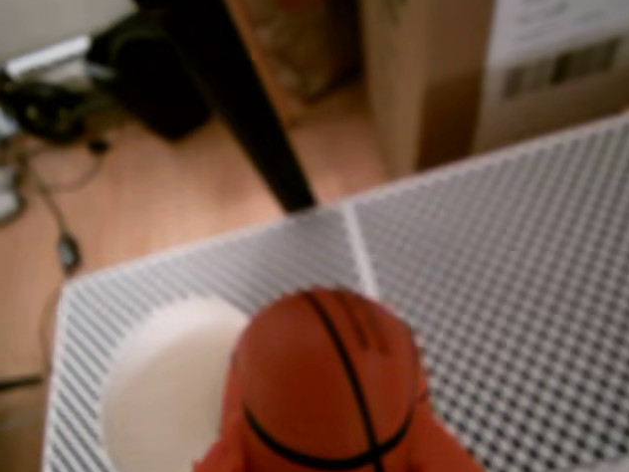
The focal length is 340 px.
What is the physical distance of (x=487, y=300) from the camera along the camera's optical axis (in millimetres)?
236

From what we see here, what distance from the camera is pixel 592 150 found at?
0.265 meters

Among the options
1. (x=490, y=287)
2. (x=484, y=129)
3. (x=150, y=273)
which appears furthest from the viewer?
(x=484, y=129)

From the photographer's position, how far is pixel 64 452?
256 millimetres

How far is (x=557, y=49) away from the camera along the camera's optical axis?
377 millimetres

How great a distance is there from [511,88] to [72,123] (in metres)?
1.287

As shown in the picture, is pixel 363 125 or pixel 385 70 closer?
pixel 385 70

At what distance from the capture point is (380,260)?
26.4 cm

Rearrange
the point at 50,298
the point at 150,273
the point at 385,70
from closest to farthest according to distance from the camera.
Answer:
the point at 150,273 < the point at 385,70 < the point at 50,298

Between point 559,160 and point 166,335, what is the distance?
11.76 inches

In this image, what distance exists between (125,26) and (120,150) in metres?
0.395

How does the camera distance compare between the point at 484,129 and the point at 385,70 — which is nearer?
the point at 484,129

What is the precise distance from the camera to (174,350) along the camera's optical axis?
16.5cm

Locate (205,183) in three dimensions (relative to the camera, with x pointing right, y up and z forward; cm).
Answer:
(-31.9, 15.3, 101.4)

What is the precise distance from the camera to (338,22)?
3.133ft

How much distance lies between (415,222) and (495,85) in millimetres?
248

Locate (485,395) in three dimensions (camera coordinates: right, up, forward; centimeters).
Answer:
(10.5, -9.9, 21.3)

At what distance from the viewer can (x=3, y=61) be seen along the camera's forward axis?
0.987 m

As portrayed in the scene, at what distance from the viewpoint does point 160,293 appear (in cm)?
29.6

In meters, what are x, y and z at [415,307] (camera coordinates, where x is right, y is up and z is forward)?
(0.071, -0.050, 0.244)

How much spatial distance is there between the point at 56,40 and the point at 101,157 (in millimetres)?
348

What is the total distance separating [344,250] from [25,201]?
1326 mm

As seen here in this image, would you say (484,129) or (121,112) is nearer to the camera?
(484,129)
